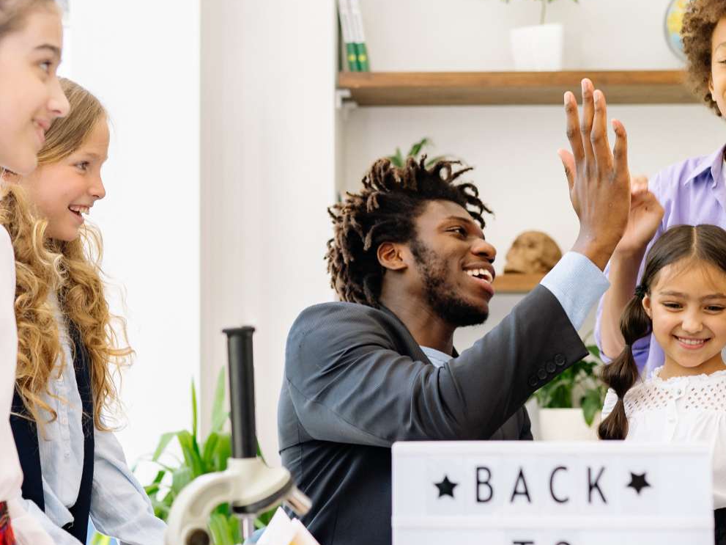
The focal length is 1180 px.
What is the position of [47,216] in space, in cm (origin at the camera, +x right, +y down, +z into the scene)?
(-49, -9, 185)

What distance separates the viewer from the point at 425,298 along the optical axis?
2.11 meters

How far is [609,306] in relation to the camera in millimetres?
2060

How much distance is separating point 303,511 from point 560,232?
2.92 meters

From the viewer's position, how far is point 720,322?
6.20ft

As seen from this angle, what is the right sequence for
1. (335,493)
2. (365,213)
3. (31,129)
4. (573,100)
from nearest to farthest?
1. (31,129)
2. (573,100)
3. (335,493)
4. (365,213)

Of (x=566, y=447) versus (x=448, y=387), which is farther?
(x=448, y=387)

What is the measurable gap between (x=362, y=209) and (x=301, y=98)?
1.54 meters

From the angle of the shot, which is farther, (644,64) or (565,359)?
(644,64)

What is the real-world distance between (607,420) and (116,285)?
1883mm

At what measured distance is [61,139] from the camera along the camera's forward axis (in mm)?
1857

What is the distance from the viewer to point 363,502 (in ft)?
5.94

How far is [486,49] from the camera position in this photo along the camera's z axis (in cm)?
388

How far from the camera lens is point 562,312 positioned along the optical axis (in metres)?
1.57

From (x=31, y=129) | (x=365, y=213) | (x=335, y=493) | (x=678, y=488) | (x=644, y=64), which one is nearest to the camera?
(x=678, y=488)

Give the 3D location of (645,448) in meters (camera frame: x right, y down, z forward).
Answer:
(0.25, 0.15, 1.01)

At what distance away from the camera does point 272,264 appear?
3656mm

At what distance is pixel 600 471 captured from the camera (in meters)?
1.01

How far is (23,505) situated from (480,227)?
110 centimetres

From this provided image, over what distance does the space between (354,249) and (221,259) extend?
1.54 metres

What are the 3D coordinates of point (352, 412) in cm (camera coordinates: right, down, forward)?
(-2, 21, 176)

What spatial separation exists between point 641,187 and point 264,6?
2062 millimetres

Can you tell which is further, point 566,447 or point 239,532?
point 239,532
